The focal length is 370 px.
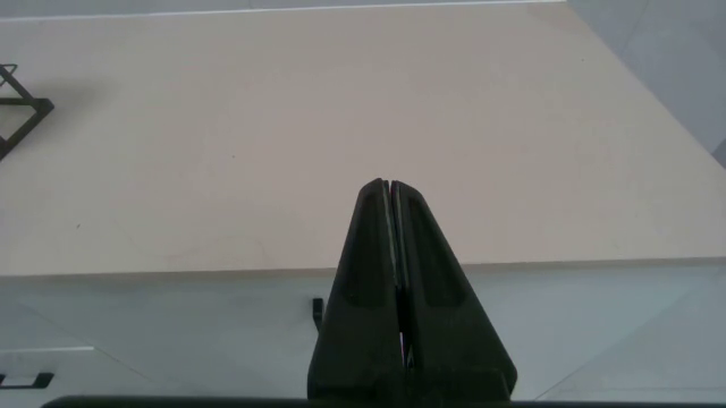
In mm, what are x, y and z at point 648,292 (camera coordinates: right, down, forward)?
(308, 98, 397)

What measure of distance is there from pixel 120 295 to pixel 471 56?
582 millimetres

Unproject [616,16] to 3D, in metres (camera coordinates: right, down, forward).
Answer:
(0.512, -0.374, 0.743)

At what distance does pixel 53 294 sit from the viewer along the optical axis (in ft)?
1.265

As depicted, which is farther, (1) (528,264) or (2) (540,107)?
(2) (540,107)

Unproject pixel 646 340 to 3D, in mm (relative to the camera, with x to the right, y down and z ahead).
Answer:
(400, 195, 519)

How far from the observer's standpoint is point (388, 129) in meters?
0.485

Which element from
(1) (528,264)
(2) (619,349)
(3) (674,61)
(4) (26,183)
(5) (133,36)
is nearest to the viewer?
(1) (528,264)

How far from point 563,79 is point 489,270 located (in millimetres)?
346

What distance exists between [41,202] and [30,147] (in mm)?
115

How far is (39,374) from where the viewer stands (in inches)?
25.97

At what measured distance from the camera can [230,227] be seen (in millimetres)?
392

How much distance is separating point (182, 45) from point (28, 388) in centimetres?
64.8

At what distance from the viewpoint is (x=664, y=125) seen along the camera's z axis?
18.23 inches

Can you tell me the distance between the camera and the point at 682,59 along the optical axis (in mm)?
815

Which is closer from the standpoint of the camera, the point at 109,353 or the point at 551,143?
the point at 551,143

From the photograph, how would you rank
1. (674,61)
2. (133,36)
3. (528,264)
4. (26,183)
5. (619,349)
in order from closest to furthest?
1. (528,264)
2. (26,183)
3. (619,349)
4. (133,36)
5. (674,61)

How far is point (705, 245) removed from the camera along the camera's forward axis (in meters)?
0.352

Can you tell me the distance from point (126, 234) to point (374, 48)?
1.506ft

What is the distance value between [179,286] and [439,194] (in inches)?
11.51

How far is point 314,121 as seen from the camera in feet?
1.637

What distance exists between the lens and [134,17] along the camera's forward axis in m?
0.729
